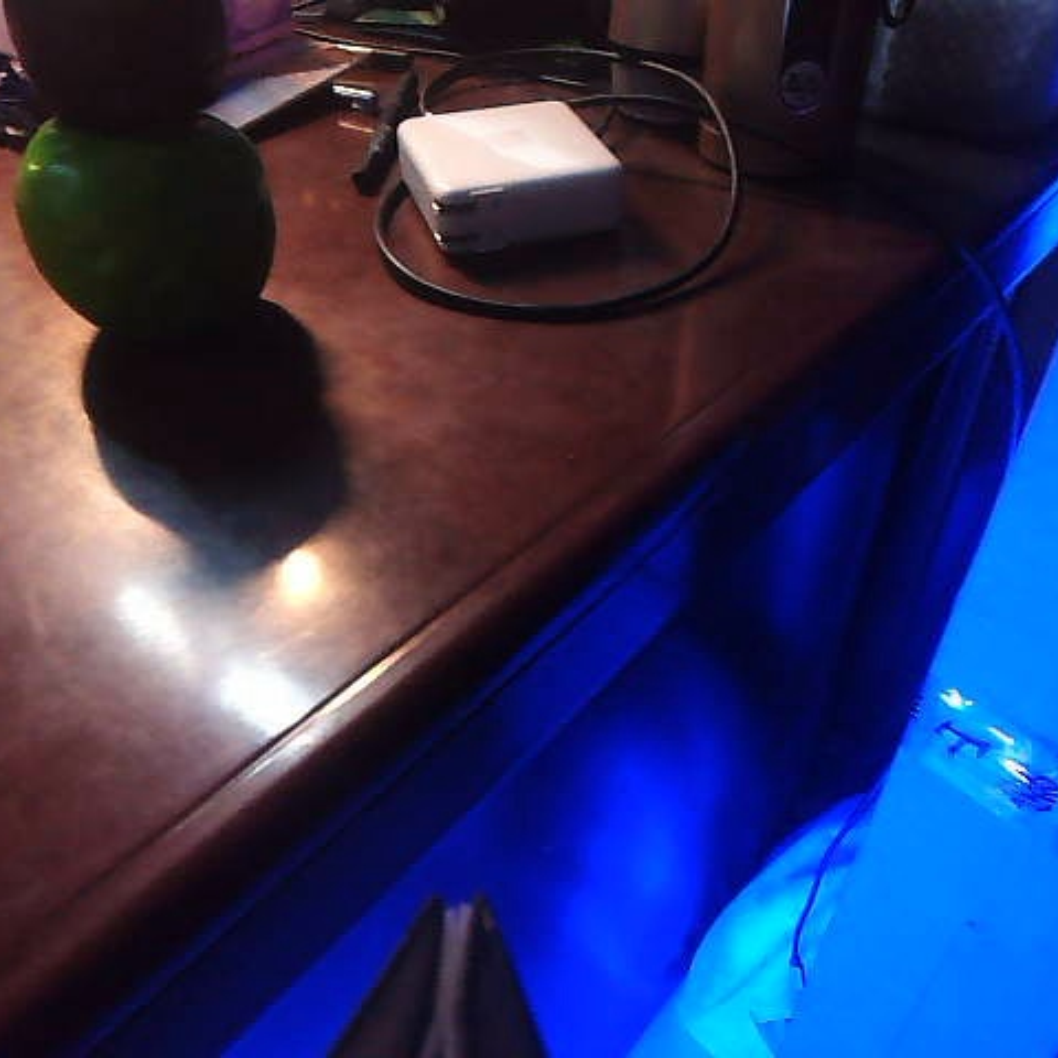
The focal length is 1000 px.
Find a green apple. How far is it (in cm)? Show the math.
Pixel: (148, 230)
Opposite edges: (143, 135), (149, 335)
Span in pixels = √((149 − 143)² + (335 − 135)²) = 200 px
True span ≈ 6.3 cm
Depth = focal length × true span / span in pixels = 1000 × 6.3 / 200 = 31.5 cm
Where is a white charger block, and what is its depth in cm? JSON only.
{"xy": [497, 177], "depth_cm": 39.8}
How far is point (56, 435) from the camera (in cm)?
31.3
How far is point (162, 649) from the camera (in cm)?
24.3
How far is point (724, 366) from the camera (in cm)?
34.4
